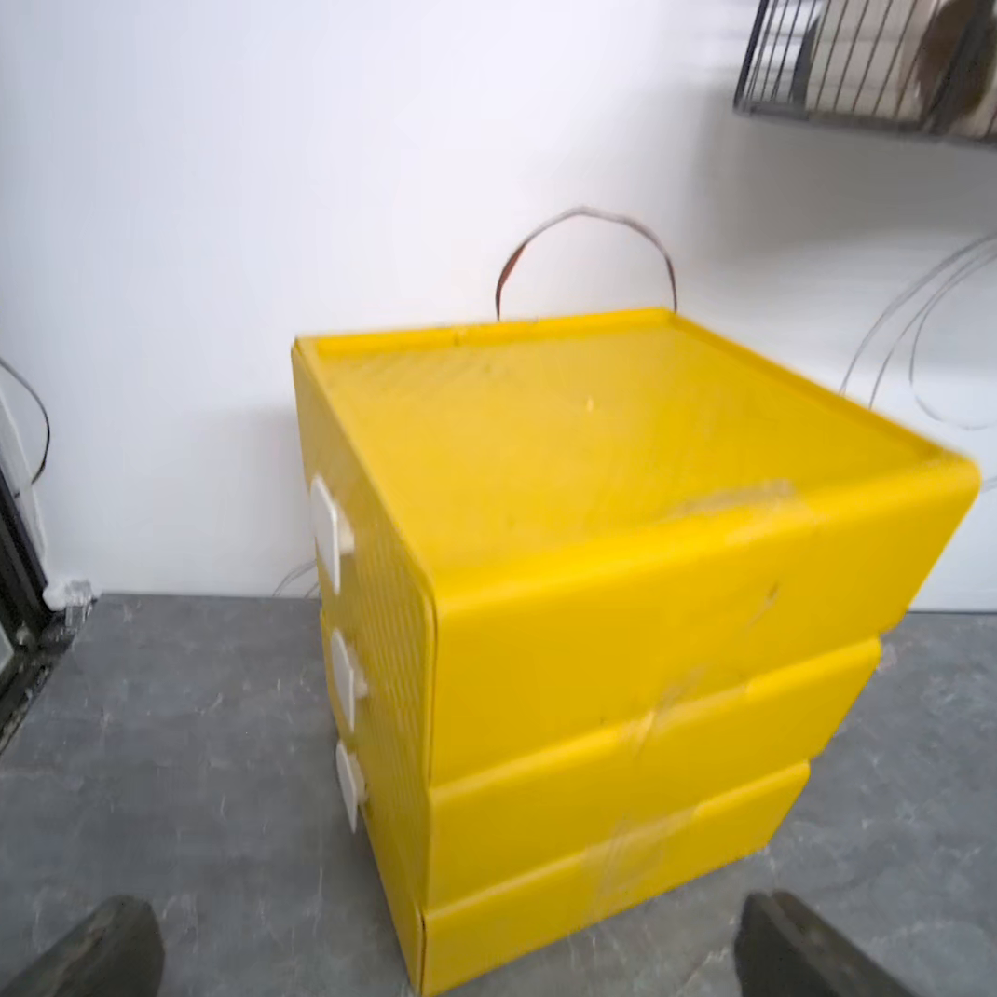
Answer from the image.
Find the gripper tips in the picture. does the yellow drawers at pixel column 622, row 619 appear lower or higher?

higher

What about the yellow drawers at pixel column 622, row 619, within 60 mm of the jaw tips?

no

